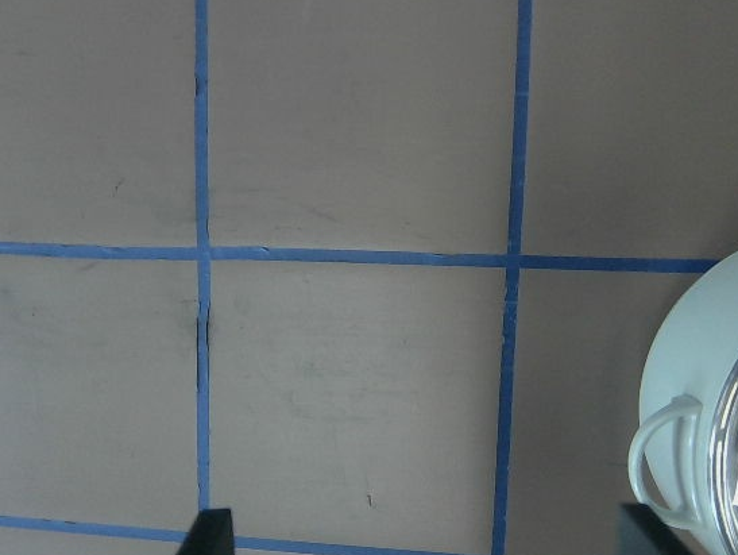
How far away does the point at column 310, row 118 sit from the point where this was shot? approximately 18.7in
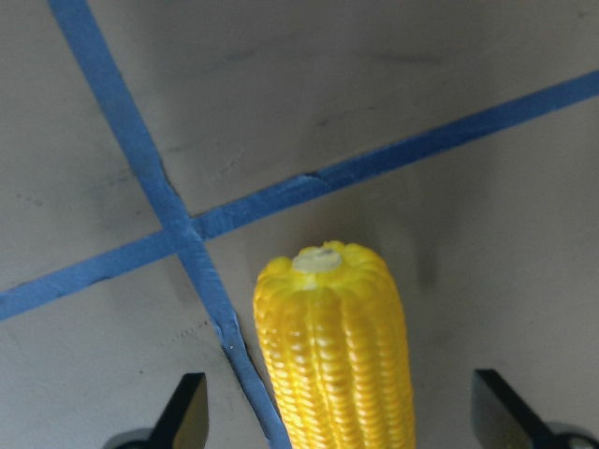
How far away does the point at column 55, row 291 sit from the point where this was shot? approximately 6.0in
